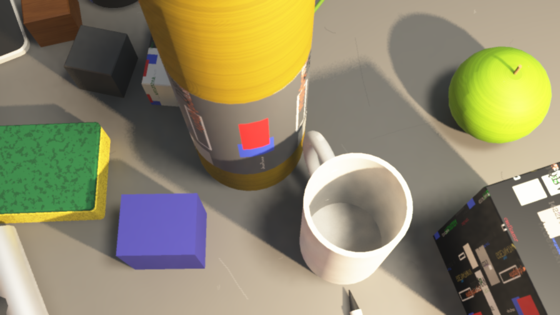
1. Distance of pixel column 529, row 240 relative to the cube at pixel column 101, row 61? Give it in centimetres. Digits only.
33.3
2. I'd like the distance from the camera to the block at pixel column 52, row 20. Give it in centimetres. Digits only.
47.5
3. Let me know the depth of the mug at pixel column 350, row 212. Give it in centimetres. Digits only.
44.5
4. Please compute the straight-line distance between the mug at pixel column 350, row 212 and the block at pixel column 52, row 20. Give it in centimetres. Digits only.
29.0
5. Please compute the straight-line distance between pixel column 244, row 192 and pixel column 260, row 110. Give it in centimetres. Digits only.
14.2
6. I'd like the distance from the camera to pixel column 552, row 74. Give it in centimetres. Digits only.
49.1
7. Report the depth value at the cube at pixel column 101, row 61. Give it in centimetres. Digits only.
45.4
